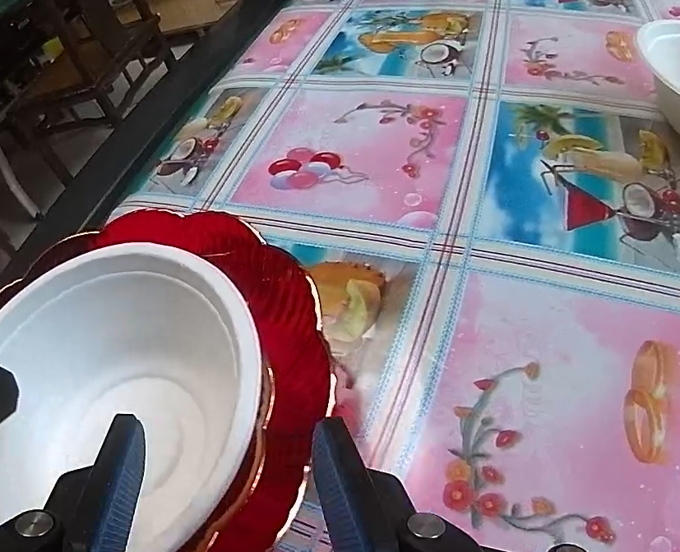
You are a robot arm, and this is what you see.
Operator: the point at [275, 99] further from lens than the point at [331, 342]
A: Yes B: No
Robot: A
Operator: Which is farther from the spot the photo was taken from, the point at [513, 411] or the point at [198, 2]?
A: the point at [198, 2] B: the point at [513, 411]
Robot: A
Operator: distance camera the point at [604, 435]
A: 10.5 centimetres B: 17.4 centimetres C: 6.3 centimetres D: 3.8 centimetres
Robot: B
